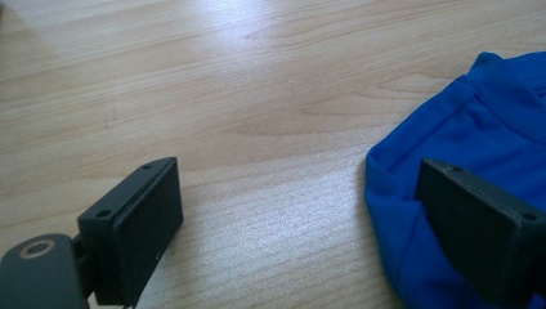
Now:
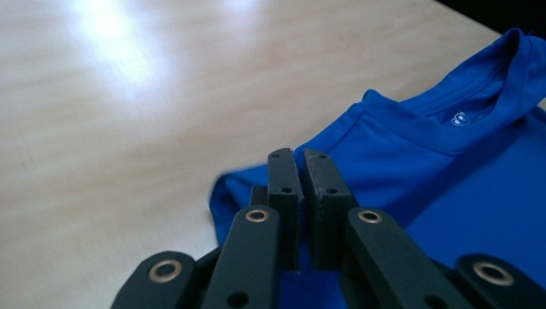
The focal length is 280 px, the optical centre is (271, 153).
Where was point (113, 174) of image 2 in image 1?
[208, 151]
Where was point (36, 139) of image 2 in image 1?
[123, 88]
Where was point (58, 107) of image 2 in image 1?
[152, 47]
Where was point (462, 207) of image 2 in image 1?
out of view
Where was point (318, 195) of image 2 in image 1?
on the gripper
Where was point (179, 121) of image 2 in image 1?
[303, 81]
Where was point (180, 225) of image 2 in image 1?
[296, 254]
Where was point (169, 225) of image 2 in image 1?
[279, 251]
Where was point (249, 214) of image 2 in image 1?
on the gripper
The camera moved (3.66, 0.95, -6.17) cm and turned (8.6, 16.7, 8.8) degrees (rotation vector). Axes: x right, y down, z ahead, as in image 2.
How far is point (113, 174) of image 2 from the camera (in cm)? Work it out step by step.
Same point in image 1: (208, 151)
Lens distortion: small
Corrected for the turn = (208, 151) rotated by (-8.6, -16.7, -8.8) degrees = (116, 214)
Shift in y = 214 - 174 = 40 px
Pixels from centre = 214 - 153 = 61 px
Depth = (focal length * move down - pixels from centre * move ahead) / shift = (280 * 0.95 - 61 * (-6.17)) / 40 = (266 - (-376.37)) / 40 = 642.37 / 40 = 16.1 cm
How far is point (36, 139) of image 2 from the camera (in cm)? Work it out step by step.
Same point in image 1: (123, 88)
Lens distortion: small
Corrected for the turn = (123, 88) rotated by (-8.6, -16.7, -8.8) degrees = (-7, 156)
Shift in x = -7 - 36 = -43 px
Pixels from centre = -7 - 271 = -278 px
Depth = (focal length * move right - pixels from centre * move ahead) / shift = (280 * 3.66 - (-278) * (-6.17)) / (-43) = (1024.8 - 1715.26) / (-43) = -690.46 / (-43) = 16.1 cm
